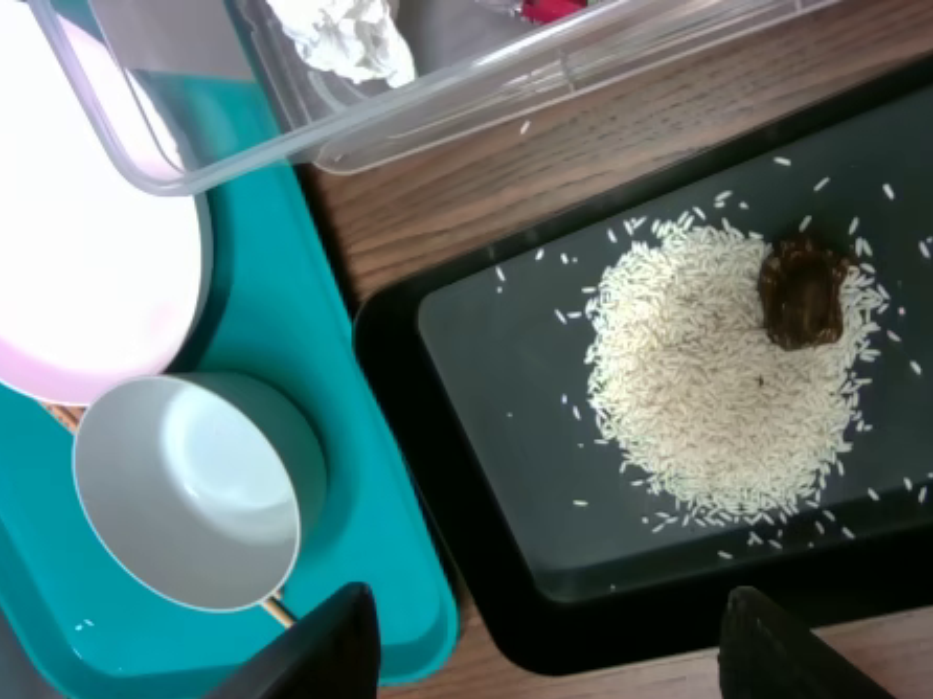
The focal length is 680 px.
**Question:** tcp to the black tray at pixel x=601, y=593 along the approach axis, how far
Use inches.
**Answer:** 7.2

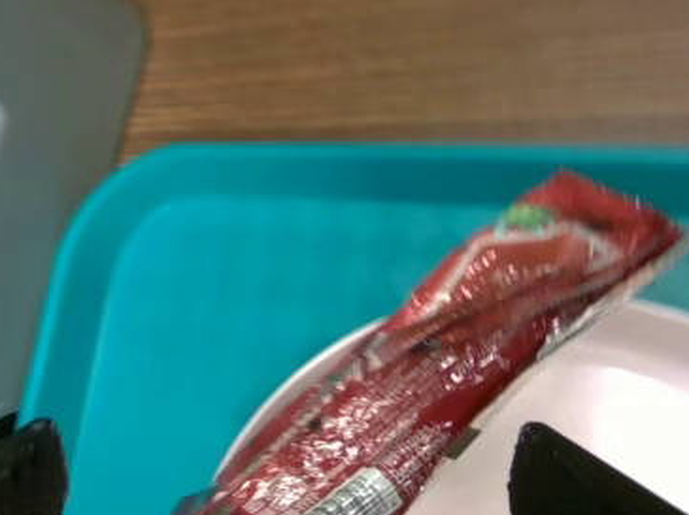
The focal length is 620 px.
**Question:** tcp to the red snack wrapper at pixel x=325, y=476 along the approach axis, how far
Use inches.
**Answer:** 1.2

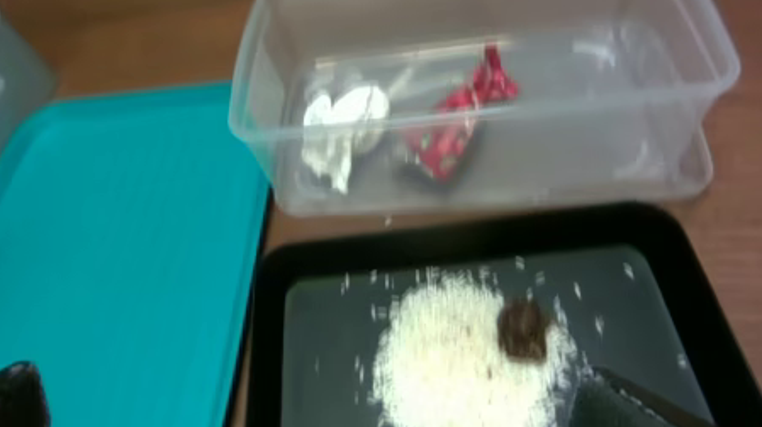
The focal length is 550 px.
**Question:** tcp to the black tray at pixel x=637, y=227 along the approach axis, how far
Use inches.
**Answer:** 9.5

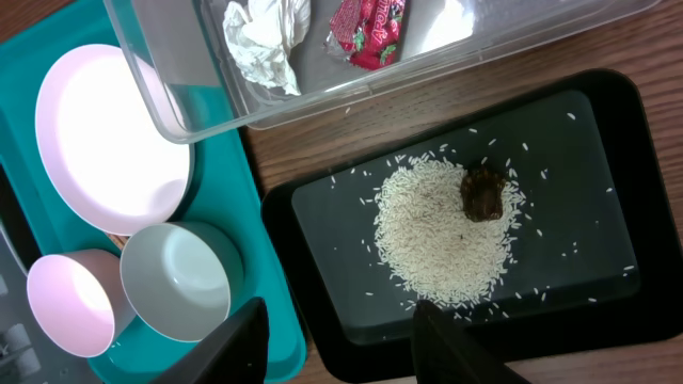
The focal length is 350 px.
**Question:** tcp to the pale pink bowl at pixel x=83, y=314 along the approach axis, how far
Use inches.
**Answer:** 8.9

